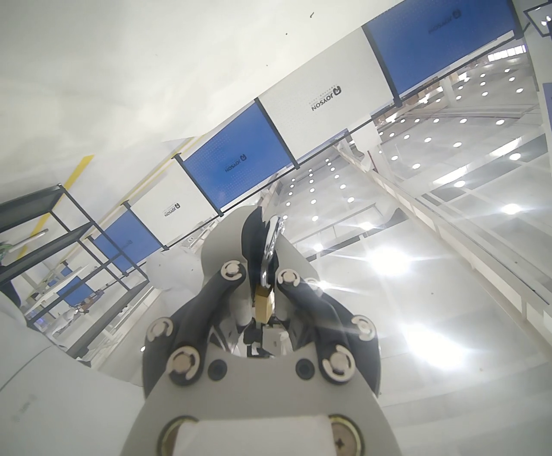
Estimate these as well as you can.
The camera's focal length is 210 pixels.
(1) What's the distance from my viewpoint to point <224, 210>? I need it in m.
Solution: ~3.50 m
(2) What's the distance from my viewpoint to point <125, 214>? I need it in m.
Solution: ~3.94 m
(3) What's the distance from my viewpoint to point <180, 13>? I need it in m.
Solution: ~0.13 m
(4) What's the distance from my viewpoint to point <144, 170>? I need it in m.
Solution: ~2.97 m
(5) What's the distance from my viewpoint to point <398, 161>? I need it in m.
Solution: ~7.23 m
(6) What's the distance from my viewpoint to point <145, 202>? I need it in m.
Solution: ~3.74 m
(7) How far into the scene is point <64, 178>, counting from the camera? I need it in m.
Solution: ~1.63 m
